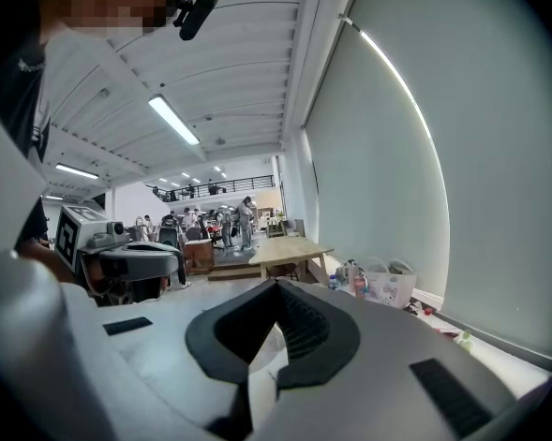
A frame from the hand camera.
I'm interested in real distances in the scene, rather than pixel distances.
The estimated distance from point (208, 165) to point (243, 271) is 2.67 m.
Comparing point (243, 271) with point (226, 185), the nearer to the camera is point (243, 271).
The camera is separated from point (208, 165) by 3.20 m.
